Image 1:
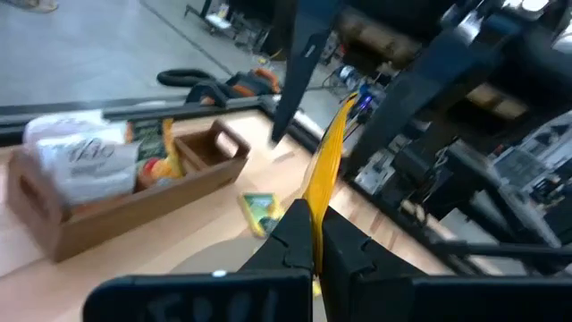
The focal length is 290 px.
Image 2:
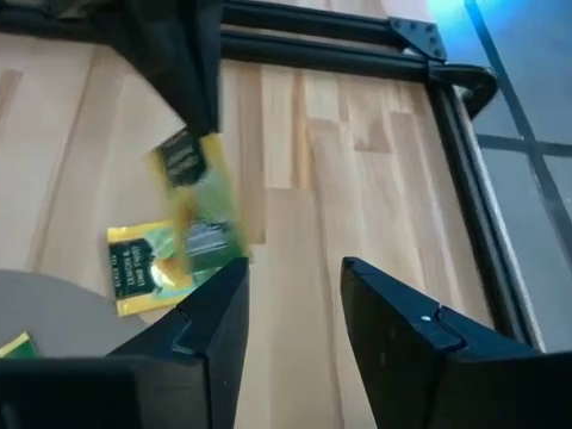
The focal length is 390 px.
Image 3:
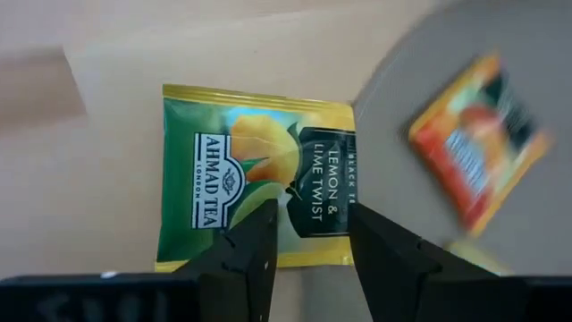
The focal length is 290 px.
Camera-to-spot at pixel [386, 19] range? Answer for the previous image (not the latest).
Roughly 17.5 inches.
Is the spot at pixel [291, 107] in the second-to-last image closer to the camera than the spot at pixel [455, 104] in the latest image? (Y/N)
N.
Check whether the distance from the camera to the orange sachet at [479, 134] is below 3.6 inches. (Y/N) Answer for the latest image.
N.
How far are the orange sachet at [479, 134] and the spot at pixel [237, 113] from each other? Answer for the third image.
Roughly 3.9 inches.
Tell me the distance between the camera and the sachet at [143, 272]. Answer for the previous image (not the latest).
Roughly 10.7 inches.
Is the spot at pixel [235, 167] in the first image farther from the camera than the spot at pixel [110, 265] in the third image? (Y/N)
Y.
